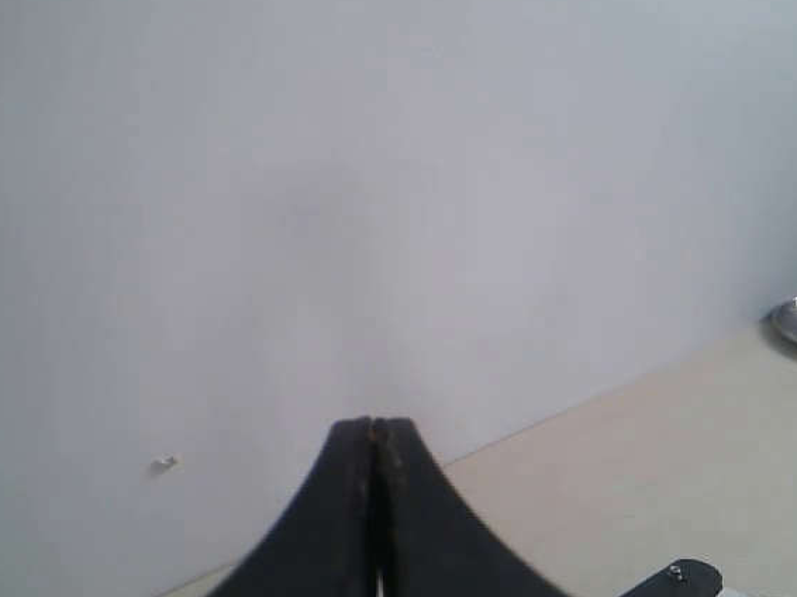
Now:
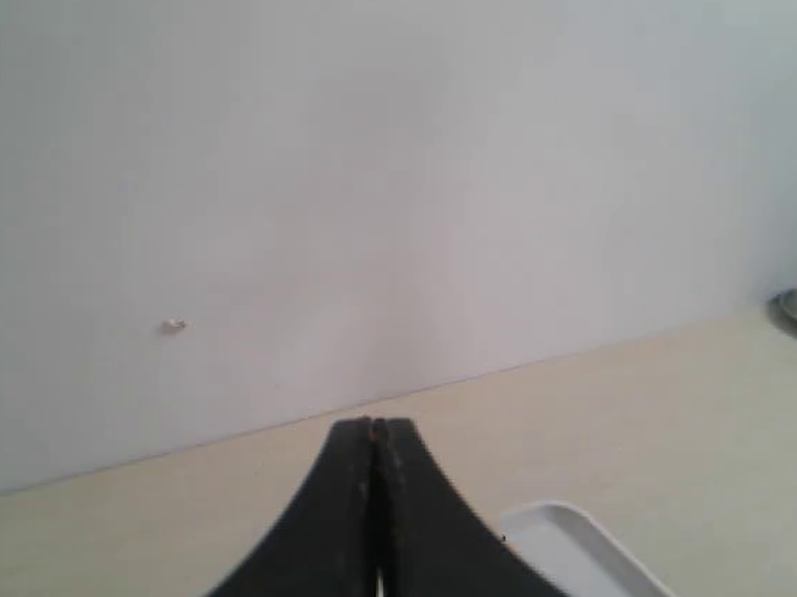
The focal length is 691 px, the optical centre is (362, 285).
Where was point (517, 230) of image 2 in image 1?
[500, 301]
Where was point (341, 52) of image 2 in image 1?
[299, 171]
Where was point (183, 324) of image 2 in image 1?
[173, 460]
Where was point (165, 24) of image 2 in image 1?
[115, 179]
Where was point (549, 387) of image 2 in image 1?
[554, 453]
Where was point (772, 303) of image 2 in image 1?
[765, 321]
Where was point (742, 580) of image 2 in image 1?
out of view
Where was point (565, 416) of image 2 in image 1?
[573, 487]
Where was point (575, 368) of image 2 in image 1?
[577, 425]
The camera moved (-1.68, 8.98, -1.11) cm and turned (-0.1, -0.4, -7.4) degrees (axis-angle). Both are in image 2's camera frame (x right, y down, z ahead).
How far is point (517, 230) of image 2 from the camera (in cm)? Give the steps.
Match in image 1: (500, 301)
Lens distortion: small
Without the rotation = (500, 301) rotated by (0.1, 0.4, 7.4) degrees = (502, 318)
Disparity in y = 318 - 230 = 88 px
Pixels from centre = 318 - 285 = 33 px
Depth = (focal length · move down - pixels from centre · move ahead) / disparity = (691 · 8.98 - 33 · (-1.11)) / 88 = (6205.18 - (-36.63)) / 88 = 6241.81 / 88 = 70.9 cm
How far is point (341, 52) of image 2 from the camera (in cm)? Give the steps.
Match in image 1: (299, 171)
Lens distortion: small
Without the rotation = (299, 171) rotated by (0.1, 0.4, 7.4) degrees = (319, 163)
Disparity in y = 163 - 52 = 111 px
Pixels from centre = 163 - 285 = -122 px
Depth = (focal length · move down - pixels from centre · move ahead) / disparity = (691 · 8.98 - (-122) · (-1.11)) / 111 = (6205.18 - 135.42) / 111 = 6069.76 / 111 = 54.7 cm
